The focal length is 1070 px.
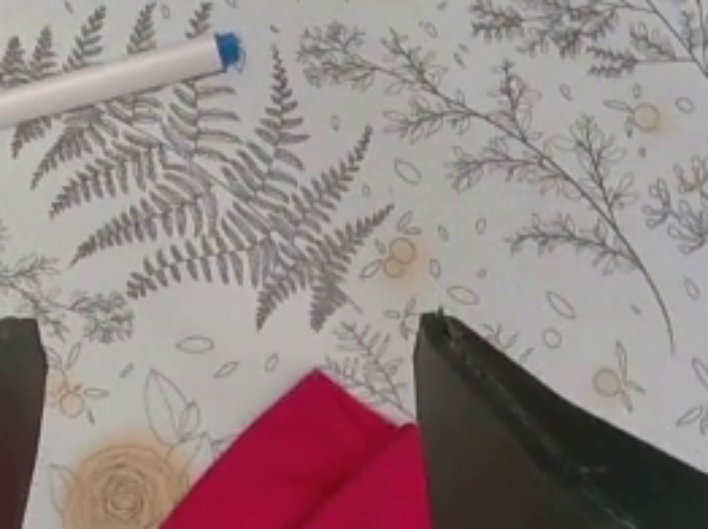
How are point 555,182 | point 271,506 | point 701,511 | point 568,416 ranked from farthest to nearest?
point 555,182
point 271,506
point 568,416
point 701,511

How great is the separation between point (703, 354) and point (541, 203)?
71 millimetres

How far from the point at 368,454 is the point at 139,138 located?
0.430ft

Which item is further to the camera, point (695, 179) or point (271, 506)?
point (695, 179)

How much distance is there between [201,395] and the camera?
1.159 ft

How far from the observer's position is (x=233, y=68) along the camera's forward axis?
1.194ft

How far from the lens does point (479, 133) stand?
36.5cm

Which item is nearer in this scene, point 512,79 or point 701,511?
point 701,511

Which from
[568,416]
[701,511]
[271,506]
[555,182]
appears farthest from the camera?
[555,182]

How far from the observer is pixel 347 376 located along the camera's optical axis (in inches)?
14.00

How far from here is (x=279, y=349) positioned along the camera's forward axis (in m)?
0.356

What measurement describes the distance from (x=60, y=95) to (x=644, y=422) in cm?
22.1

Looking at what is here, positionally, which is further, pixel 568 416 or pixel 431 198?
pixel 431 198

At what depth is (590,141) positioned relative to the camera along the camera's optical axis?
36.6cm

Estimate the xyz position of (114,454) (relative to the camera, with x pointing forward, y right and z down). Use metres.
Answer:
(0.351, -0.080, 0.063)

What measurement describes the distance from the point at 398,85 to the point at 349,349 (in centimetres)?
9.2

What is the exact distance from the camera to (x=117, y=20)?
1.195 ft

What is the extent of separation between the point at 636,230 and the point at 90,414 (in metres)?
0.191

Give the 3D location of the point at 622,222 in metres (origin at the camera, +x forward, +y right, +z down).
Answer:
(0.363, 0.088, -0.014)

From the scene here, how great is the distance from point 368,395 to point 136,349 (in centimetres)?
7.9

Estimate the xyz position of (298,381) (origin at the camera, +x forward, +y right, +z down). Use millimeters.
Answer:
(354, -19, 39)

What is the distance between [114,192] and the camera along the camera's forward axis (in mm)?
359

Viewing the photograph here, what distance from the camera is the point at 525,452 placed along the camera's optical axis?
9.7 cm
